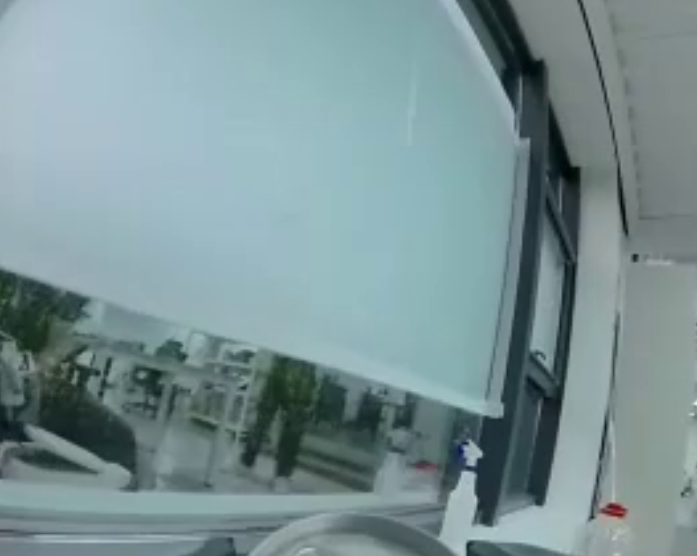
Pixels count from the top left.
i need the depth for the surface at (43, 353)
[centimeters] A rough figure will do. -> about 43 centimetres
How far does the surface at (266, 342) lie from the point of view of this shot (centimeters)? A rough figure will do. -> about 65 centimetres
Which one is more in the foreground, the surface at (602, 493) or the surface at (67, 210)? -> the surface at (67, 210)
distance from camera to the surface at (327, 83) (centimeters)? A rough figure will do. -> about 79 centimetres
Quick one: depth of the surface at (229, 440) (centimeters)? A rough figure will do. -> about 64 centimetres
